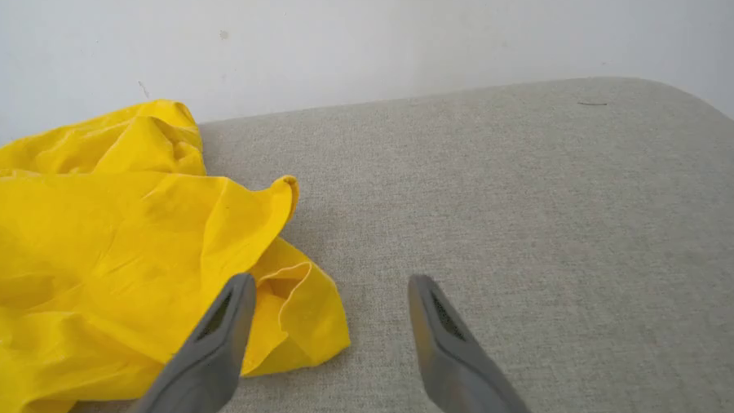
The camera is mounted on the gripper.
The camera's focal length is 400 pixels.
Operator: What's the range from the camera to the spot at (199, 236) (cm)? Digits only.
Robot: 20.1
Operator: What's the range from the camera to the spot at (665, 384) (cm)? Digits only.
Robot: 15.2
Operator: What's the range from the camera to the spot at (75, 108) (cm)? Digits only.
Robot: 51.1
